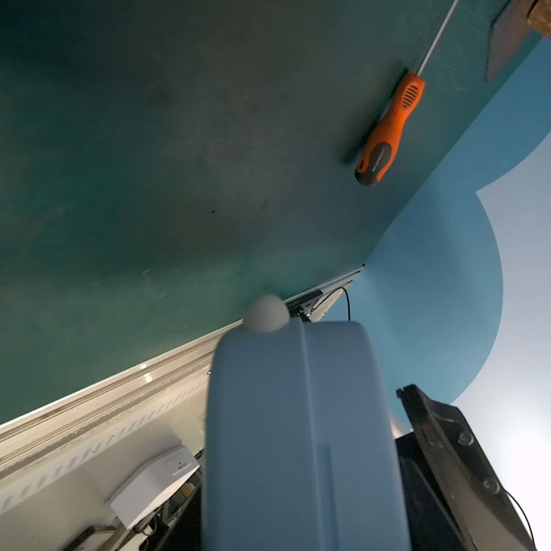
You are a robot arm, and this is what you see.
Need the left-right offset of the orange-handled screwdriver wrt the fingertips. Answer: 4.5 centimetres to the right
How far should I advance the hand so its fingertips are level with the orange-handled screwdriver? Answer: 21.1 centimetres
